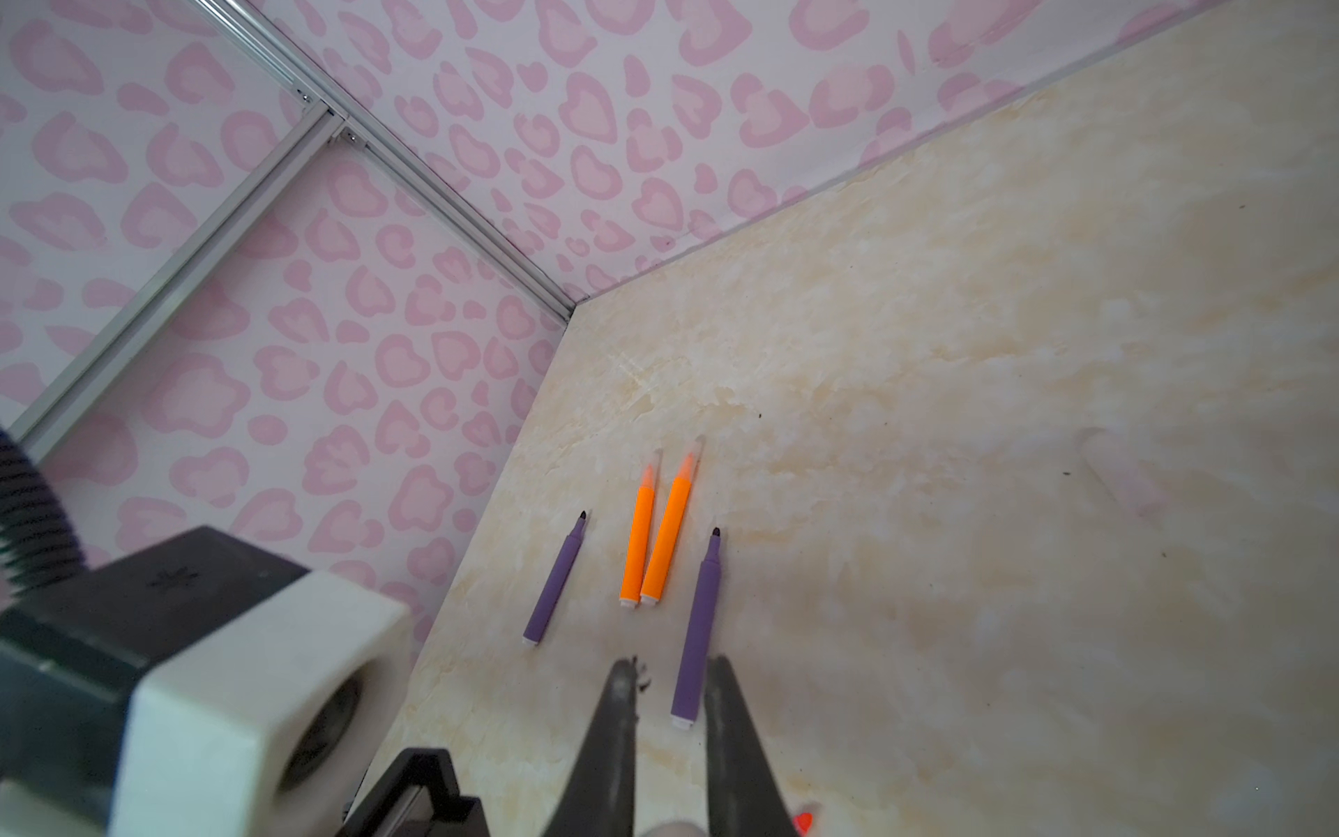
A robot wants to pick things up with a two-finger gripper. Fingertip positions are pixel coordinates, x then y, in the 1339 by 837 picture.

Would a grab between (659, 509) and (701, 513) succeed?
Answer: Yes

